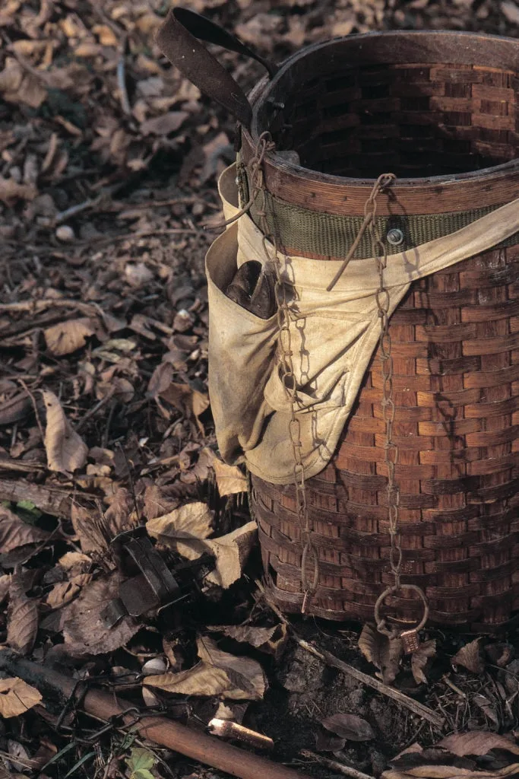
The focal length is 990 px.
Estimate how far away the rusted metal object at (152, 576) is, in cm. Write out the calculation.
Opposite edges: (144, 526), (144, 620)
Actual size ≈ 22.6 cm
Size in pixels = 620 - 526 = 94 px
Depth = focal length * actual size / size in pixels = 990 * 22.6 / 94 = 238.0 cm
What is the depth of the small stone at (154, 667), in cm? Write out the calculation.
Opposite edges: (142, 666), (167, 666)
Actual size ≈ 6.1 cm
Size in pixels = 167 - 142 = 25 px
Depth = focal length * actual size / size in pixels = 990 * 6.1 / 25 = 241.6 cm
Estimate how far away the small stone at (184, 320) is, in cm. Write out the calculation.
Opposite edges: (187, 311), (178, 332)
Actual size ≈ 7.9 cm
Size in pixels = sqrt((187 - 178)^2 + (332 - 311)^2) = 23 px
Depth = focal length * actual size / size in pixels = 990 * 7.9 / 23 = 340.0 cm
